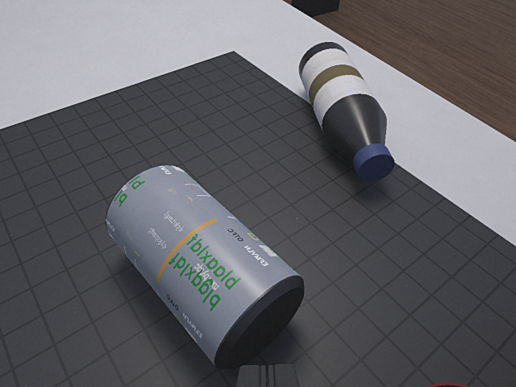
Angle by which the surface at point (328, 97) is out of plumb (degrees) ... 40 degrees
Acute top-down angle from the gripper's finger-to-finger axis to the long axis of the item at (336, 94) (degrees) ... 83 degrees
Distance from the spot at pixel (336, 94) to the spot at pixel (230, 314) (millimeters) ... 225 mm
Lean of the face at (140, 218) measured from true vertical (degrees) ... 55 degrees
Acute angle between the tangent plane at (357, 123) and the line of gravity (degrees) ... 57 degrees
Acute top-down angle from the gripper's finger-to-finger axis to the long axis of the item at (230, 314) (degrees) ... 49 degrees
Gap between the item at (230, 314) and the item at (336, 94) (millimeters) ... 111 mm
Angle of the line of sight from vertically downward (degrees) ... 43 degrees
